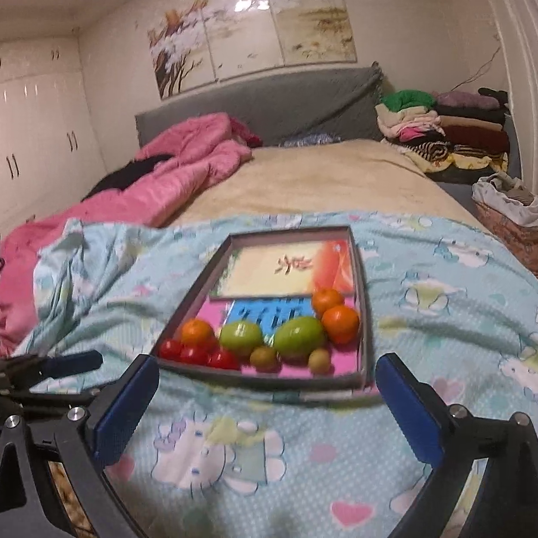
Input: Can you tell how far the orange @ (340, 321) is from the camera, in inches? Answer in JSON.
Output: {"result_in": 10}
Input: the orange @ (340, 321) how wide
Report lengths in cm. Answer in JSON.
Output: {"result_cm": 4}
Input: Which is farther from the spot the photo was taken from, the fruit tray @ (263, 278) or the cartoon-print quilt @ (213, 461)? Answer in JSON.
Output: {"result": "fruit tray"}
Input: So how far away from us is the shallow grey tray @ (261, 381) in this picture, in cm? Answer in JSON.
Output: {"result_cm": 23}
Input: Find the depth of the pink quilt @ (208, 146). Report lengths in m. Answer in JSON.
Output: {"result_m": 1.46}
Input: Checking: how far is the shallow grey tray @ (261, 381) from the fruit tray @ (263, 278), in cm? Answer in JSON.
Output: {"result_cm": 18}
